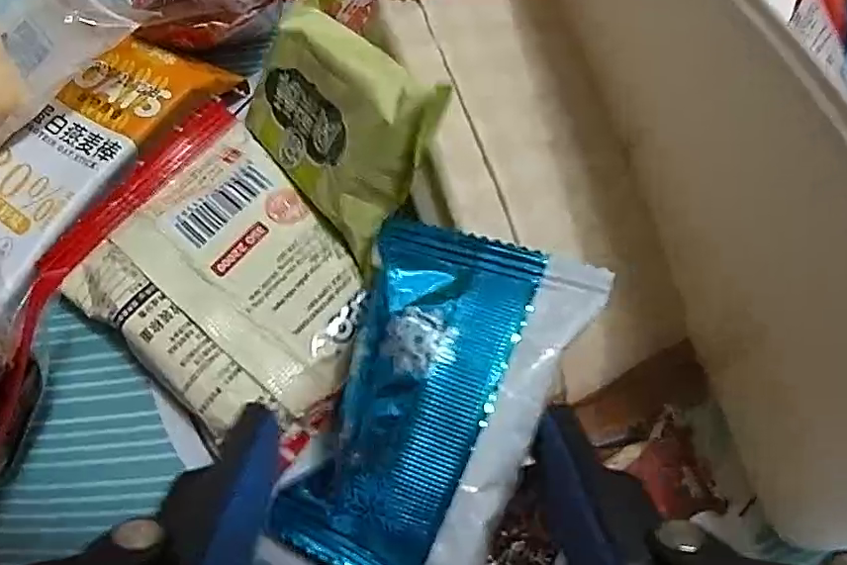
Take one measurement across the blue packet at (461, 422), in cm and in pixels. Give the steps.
True size ~ 3.8 cm
Opposite edges: (349, 379), (527, 448)
Size in pixels = sqrt((527 - 349)**2 + (448 - 379)**2) = 191 px
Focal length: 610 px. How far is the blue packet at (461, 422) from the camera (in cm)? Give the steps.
Distance from the camera = focal length * true size / size in pixels = 610 * 3.8 / 191 = 12.1 cm
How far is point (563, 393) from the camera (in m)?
0.132
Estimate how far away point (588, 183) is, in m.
0.146
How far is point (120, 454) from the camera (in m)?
0.129
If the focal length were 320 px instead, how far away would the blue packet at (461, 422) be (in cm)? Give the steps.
Distance from the camera = focal length * true size / size in pixels = 320 * 3.8 / 191 = 6.4 cm
